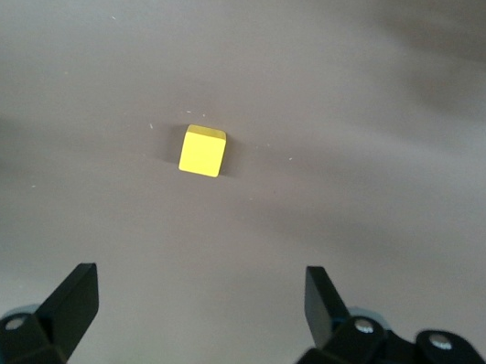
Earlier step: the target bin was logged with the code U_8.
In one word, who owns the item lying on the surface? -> Unknown
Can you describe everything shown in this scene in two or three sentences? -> A single yellow block rests on a plain, smooth grey surface with soft shadows on either side of it. Two black gripper fingers with visible screws reach in from the bottom left and bottom right corners. Nothing is held between them.
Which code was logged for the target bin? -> The code was U_8.
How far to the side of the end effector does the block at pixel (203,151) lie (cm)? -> left by 1.7 cm
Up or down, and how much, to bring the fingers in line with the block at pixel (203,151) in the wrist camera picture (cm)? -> up by 2.2 cm
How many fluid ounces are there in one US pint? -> One US pint contains 16 US fluid ounces.
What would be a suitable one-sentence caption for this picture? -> A lone yellow block sits on a grey surface ahead of an open black gripper.
